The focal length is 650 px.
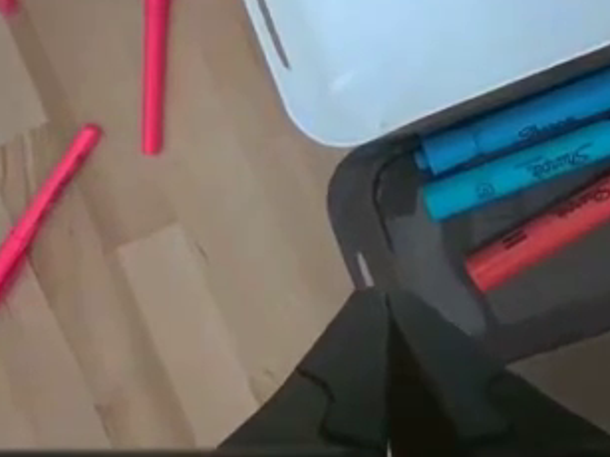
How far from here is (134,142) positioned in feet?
1.14

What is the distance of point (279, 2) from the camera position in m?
0.30

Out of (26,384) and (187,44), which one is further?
(26,384)

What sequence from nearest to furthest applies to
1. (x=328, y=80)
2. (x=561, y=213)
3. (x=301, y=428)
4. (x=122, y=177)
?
1. (x=301, y=428)
2. (x=561, y=213)
3. (x=328, y=80)
4. (x=122, y=177)

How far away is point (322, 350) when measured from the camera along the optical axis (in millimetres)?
81

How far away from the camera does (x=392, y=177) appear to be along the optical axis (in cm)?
32.7

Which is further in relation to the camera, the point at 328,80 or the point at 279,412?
the point at 328,80

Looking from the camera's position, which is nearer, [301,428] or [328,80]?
[301,428]

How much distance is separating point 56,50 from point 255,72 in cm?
11.2

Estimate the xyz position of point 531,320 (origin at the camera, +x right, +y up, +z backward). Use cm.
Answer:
(11.5, -4.7, -32.5)

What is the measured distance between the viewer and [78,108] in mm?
352

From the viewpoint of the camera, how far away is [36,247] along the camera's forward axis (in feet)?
1.20

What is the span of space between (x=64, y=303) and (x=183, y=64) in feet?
0.49

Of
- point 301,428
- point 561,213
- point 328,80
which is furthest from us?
point 328,80

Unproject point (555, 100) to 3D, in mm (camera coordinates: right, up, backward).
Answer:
(116, 59, -292)

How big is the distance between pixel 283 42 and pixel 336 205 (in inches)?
3.56

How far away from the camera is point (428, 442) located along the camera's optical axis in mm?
75

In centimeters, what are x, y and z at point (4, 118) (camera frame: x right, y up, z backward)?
(-16.7, 6.2, -36.0)

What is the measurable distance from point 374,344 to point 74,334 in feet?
1.06

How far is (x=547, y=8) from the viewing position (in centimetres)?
30.2

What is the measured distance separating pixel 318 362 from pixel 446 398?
0.02 meters

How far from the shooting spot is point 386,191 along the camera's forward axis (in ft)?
1.08

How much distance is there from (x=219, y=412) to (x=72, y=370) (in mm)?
89
